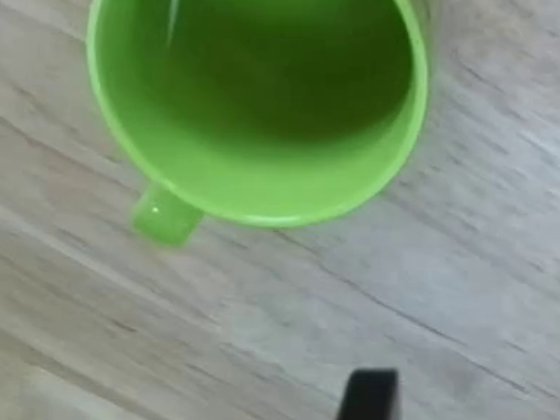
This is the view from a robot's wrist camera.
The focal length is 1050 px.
In terms of distance to the camera, between the surface at (x=58, y=211) and the mug at pixel (x=265, y=49) the larger belongs to the surface at (x=58, y=211).
Measured from the camera, the surface at (x=56, y=149) sits behind the surface at (x=358, y=106) by 6.0 centimetres.
Relative to the camera, the surface at (x=184, y=264) sits at a depth of 41.7 centimetres.
The camera is separated from the surface at (x=420, y=376) by 42.1 centimetres.
